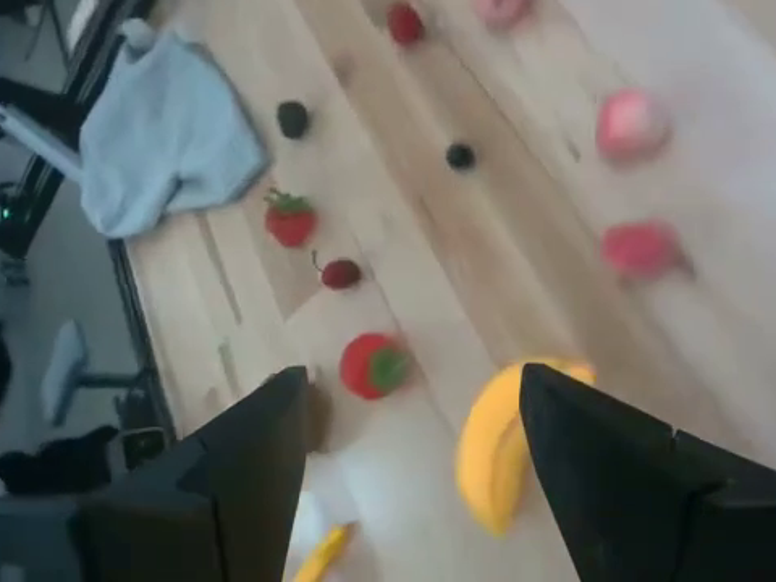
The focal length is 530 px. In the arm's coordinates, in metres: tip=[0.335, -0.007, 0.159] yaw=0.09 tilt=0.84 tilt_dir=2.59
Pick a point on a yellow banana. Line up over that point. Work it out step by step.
Yellow banana: at (495, 461)
Spot straight below the gripper: (641, 366)
Error right in the picture ≈ -0.057 m
Error up in the picture ≈ -0.044 m
Picture right, in the arm's axes = (cos(yaw), sin(yaw)) = (cos(0.09), sin(0.09)) = (0.996, 0.090)
Picture up, in the arm's axes = (-sin(yaw), cos(yaw)) = (-0.090, 0.996)
Move = error right × picture right + error up × picture up = -0.057 × (0.996, 0.090) + (-0.044) × (-0.090, 0.996) = (-0.053, -0.049) m
Target = tip + move = (0.335, -0.007) + (-0.053, -0.049) = (0.282, -0.056) m
Distance to move = √((-0.053)² + (-0.049)²) = 0.072 m
Lined up before moving (within 0.02 m)? 0.072 ≥ 0.02, so no
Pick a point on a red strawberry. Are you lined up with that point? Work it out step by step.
Red strawberry: at (290, 210)
Spot straight below the gripper: (641, 366)
Error right in the picture ≈ -0.210 m
Error up in the picture ≈ 0.103 m
Picture right, in the arm's axes = (cos(yaw), sin(yaw)) = (cos(0.09), sin(0.09)) = (0.996, 0.090)
Picture up, in the arm's axes = (-sin(yaw), cos(yaw)) = (-0.090, 0.996)
Move = error right × picture right + error up × picture up = -0.210 × (0.996, 0.090) + 0.103 × (-0.090, 0.996) = (-0.218, 0.084) m
Target = tip + move = (0.335, -0.007) + (-0.218, 0.084) = (0.117, 0.077) m
Distance to move = √((-0.218)² + 0.084²) = 0.234 m
Lined up (within 0.02 m)? 0.234 ≥ 0.02, so no
